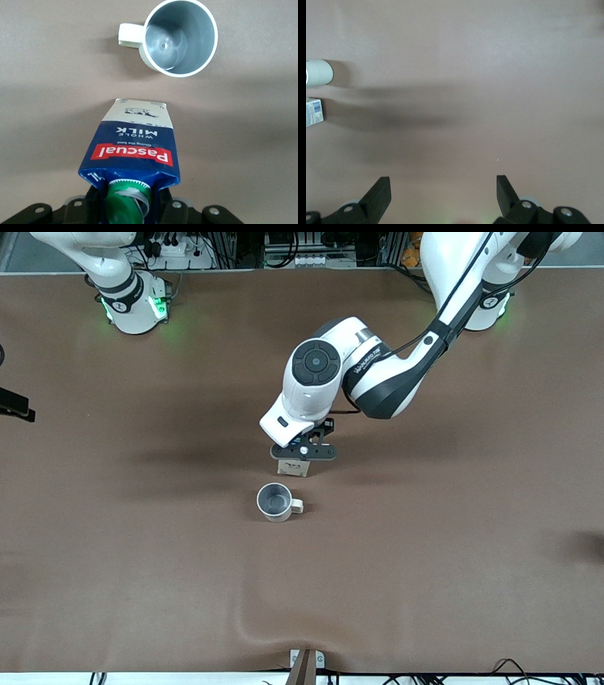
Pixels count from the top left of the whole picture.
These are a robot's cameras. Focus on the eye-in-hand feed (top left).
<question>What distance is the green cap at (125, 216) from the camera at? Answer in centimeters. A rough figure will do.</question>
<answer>12 centimeters from the camera.</answer>
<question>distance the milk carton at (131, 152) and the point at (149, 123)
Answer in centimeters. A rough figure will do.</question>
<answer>It's about 6 centimeters.</answer>
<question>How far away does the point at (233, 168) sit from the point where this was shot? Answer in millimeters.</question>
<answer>I'd say 374 millimeters.</answer>
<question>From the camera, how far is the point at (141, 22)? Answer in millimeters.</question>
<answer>The point at (141, 22) sits about 301 millimeters away.</answer>
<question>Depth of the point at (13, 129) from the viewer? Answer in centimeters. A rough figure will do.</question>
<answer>Somewhere near 31 centimeters.</answer>
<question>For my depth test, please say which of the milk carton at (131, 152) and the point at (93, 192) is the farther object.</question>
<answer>The milk carton at (131, 152) is deeper.</answer>
